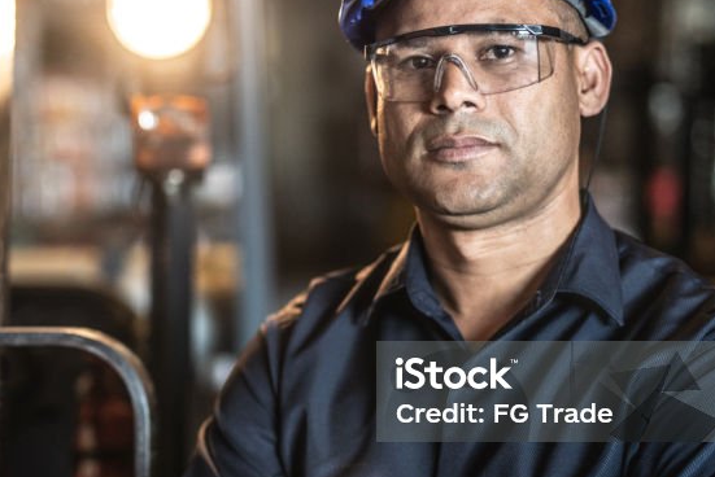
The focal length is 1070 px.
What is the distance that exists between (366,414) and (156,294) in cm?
164

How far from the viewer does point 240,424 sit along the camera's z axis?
86.8 inches

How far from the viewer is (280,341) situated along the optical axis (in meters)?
2.30

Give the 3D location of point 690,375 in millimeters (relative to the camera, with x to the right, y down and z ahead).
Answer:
(580, 240, 1944)

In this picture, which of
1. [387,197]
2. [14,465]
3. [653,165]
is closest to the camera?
[14,465]

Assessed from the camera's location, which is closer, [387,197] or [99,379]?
[99,379]

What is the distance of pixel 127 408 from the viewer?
366cm

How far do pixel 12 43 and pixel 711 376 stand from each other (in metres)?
1.84

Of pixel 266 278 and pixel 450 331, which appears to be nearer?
pixel 450 331

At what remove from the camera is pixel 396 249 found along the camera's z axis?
96.6 inches

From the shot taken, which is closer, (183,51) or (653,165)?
(183,51)

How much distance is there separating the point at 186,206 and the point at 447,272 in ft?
5.03

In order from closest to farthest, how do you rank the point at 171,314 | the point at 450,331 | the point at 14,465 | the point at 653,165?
the point at 450,331 → the point at 171,314 → the point at 14,465 → the point at 653,165

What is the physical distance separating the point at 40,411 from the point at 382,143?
256cm

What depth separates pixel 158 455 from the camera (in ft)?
8.19

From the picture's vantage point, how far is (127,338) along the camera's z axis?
16.2ft

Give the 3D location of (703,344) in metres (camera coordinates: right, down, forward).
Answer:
(0.61, 0.19, 1.97)

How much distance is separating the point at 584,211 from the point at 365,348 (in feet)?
1.75

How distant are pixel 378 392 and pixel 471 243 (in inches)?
14.6

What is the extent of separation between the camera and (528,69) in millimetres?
2196

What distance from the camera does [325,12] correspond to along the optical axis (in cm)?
1957

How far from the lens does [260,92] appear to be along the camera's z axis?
603 centimetres

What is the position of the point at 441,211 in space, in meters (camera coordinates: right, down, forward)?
(0.17, -0.05, 2.21)
